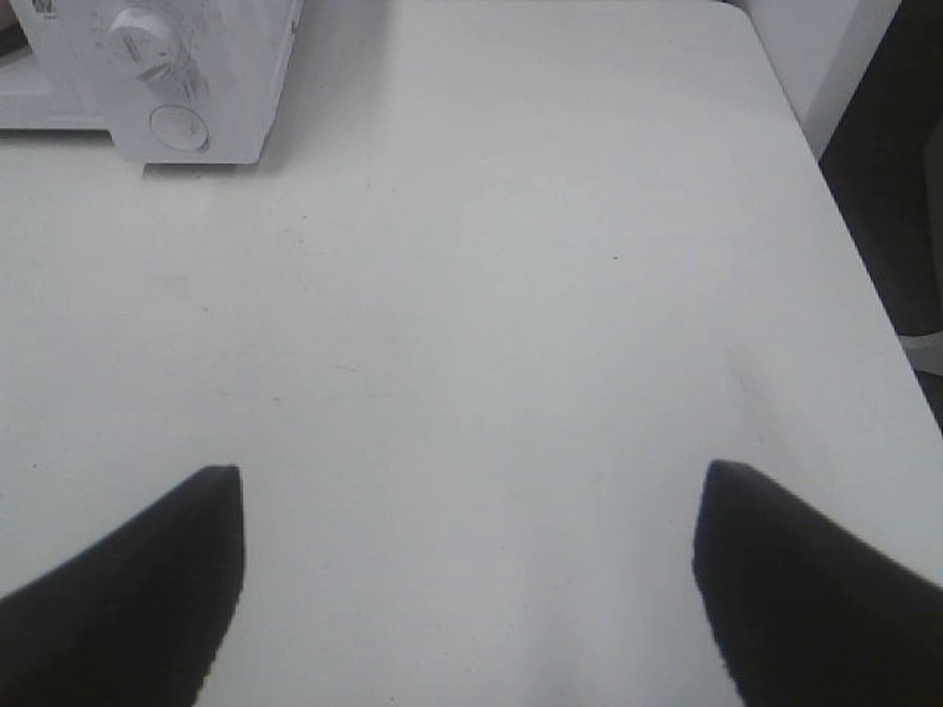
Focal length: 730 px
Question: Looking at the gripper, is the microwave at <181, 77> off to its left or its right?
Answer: left

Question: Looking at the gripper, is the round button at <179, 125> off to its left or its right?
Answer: left

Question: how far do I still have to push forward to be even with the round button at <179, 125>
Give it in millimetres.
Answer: 392 mm

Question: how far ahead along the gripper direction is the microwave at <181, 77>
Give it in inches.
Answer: 14.7 in

